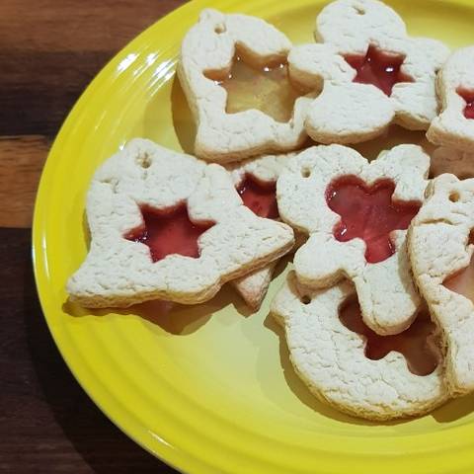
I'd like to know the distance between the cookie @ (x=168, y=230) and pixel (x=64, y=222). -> 3.9 cm
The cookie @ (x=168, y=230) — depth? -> 37.1 cm
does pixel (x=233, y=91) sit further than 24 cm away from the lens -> yes
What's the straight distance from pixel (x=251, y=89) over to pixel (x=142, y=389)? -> 13.3 cm
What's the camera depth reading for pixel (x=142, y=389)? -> 33.7 cm
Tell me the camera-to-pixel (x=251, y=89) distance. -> 40.7 cm
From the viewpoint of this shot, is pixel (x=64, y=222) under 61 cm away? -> yes
